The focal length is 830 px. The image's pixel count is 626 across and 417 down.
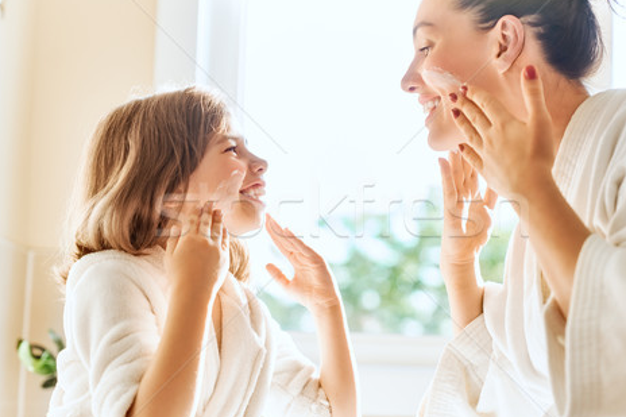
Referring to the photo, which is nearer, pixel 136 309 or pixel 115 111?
pixel 136 309

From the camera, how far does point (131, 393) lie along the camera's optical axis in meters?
1.01

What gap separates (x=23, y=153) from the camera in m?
1.67

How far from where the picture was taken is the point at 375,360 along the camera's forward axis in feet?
5.63

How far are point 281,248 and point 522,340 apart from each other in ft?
1.39

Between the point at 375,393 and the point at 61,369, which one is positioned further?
the point at 375,393

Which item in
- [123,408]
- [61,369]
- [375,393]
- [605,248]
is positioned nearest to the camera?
[605,248]

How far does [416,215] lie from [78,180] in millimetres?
739

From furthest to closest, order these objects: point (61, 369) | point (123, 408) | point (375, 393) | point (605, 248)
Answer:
1. point (375, 393)
2. point (61, 369)
3. point (123, 408)
4. point (605, 248)

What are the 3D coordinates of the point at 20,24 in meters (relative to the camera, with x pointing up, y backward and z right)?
(0.36, -1.66, -0.58)

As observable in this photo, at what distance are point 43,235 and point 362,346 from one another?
0.69 m

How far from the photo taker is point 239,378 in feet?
3.86

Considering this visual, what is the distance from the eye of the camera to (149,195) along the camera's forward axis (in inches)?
48.9

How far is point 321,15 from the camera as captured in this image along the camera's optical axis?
1.82m

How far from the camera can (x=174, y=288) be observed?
1093 millimetres

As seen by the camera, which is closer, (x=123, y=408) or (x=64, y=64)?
(x=123, y=408)

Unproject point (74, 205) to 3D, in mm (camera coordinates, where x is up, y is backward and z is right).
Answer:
(4, -1345, -383)

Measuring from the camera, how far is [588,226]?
102cm

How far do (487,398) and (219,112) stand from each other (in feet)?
2.02

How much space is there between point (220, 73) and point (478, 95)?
89 cm

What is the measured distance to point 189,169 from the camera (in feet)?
4.16

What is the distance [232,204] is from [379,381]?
554 mm

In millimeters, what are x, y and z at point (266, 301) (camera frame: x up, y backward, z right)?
(-198, -1764, -99)
